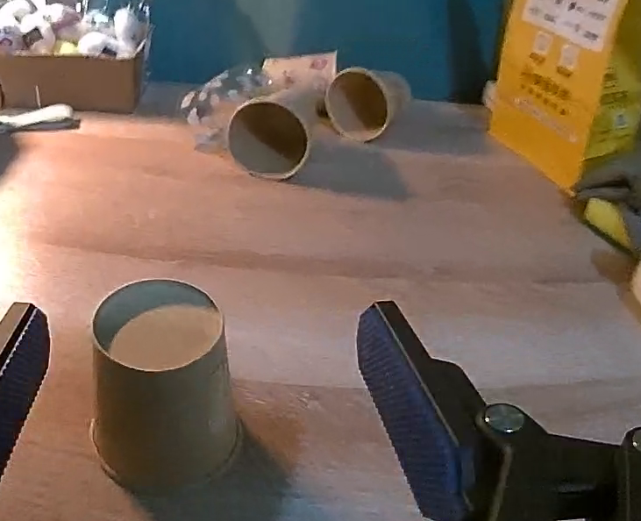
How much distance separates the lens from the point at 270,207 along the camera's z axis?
42.4 centimetres

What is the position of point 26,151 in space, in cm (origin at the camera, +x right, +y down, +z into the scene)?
(-27.1, -9.7, 44.1)

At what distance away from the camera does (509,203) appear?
0.466m

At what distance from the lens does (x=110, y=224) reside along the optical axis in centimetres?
37.6

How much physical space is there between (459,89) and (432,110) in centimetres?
6.9

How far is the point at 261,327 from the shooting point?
320 millimetres

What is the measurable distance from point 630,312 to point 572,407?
11.6cm

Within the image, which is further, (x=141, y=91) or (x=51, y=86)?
(x=141, y=91)

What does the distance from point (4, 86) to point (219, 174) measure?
275 mm

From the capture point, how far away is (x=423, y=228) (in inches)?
16.68

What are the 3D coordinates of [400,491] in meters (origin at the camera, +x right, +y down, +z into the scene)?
(0.043, 0.112, 0.245)

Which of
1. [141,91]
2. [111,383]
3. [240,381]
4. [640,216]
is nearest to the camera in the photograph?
[111,383]

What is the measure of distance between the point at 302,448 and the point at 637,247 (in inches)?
12.42

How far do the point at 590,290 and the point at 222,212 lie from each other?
0.961 ft

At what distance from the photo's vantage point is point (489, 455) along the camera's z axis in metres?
0.080

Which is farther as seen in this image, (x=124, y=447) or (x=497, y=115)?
(x=497, y=115)

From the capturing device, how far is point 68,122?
1.620ft

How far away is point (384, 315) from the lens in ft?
0.377

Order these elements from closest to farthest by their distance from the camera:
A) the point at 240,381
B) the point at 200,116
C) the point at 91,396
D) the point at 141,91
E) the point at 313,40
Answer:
the point at 91,396, the point at 240,381, the point at 200,116, the point at 141,91, the point at 313,40

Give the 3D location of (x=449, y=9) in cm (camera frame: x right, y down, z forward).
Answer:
(16.9, -29.4, 59.6)

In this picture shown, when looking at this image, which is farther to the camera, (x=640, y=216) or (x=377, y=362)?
(x=640, y=216)

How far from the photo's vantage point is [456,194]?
1.550ft

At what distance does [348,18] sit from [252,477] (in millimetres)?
528
